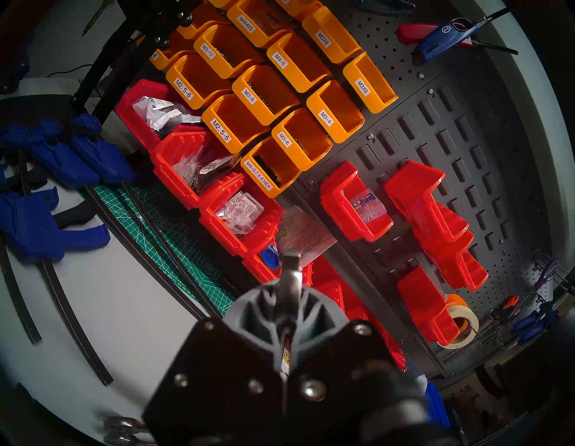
1. What is the depth separation between the spot at pixel (x=108, y=327) and the spot at pixel (x=257, y=15), the farther of the two?
105 millimeters.
2. Which object, the spot at pixel (x=328, y=119) or the spot at pixel (x=214, y=399), has more distance to the camera?
The spot at pixel (x=328, y=119).
3. Work out how far the spot at pixel (x=164, y=98) is from the camera's viewpoint.
355 millimeters.
4. So how far away from us is the spot at pixel (x=176, y=325) in this picture?
291 millimeters.
5. What's the camera's distance to the spot at pixel (x=164, y=26)?
248 millimeters.
